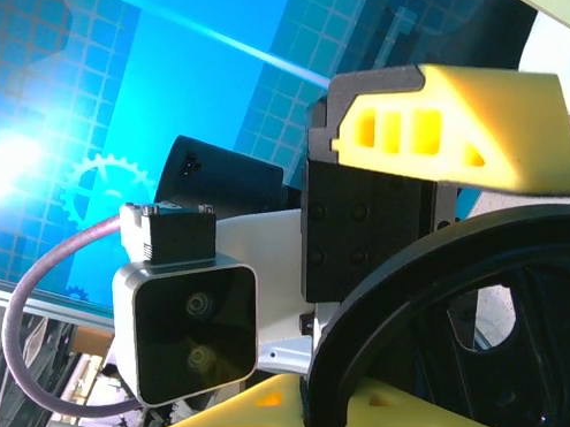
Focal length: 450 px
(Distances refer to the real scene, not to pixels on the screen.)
Question: how far away is the spot at (285, 315) from the spot at (63, 299)
Answer: About 28.8 inches.

Question: How do the spot at (285, 315) and the spot at (63, 299) compare, which is closer to the camera?
Answer: The spot at (285, 315).

Question: How far off is the spot at (54, 12) from the spot at (379, 103)?
Answer: About 28.3 inches.

Question: Which is further off, the spot at (364, 103) or the spot at (54, 12)?
Answer: The spot at (54, 12).

Question: Need depth of the spot at (379, 103) from the camera.
Answer: About 4.5 inches.

Question: Say the depth of the spot at (401, 215).
Answer: About 6.5 inches.

Question: Report the depth value at the spot at (10, 30).
Answer: About 27.1 inches.

Question: Can you estimate how far the spot at (10, 30) is from the spot at (364, 103)?
Answer: About 29.2 inches.

